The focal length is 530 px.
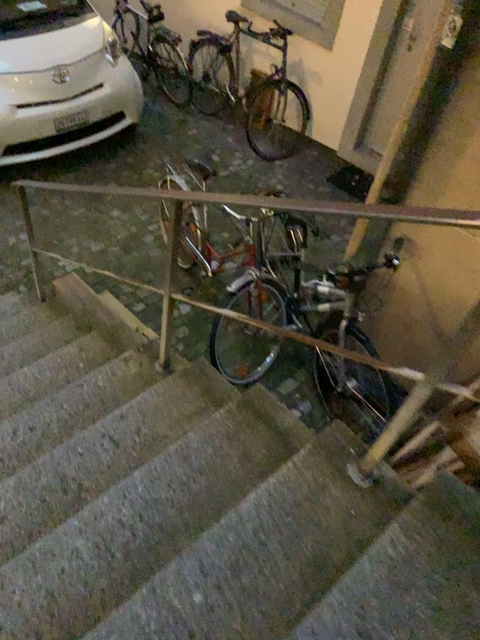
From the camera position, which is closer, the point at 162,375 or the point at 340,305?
the point at 162,375

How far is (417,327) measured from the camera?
288cm

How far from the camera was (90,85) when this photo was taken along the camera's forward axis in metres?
4.29

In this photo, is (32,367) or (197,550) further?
(32,367)

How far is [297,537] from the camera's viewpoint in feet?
4.53

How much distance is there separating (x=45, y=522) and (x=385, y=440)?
1079 mm

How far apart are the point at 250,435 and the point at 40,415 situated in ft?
3.00

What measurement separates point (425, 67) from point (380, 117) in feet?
8.33

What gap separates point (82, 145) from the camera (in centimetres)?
439

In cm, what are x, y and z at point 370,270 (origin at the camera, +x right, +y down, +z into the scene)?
(63, -21, 255)

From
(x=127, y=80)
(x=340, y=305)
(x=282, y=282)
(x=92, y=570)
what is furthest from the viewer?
(x=127, y=80)

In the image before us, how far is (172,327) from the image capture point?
319cm

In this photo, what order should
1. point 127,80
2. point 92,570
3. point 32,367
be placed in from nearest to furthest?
point 92,570 → point 32,367 → point 127,80

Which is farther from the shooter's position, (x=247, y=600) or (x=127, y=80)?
(x=127, y=80)

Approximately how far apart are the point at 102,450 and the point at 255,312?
4.91 ft

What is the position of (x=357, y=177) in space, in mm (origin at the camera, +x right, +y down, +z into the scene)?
(1096, -1256, 4871)

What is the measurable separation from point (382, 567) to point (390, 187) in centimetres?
186

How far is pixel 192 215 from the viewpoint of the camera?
3.69 metres

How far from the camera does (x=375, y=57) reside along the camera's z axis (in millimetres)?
4355

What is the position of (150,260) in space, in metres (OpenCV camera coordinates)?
(-0.66, -0.40, 3.93)

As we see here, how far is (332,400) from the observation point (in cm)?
290

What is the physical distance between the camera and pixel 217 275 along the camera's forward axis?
3715 mm

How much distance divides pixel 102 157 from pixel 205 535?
400 cm
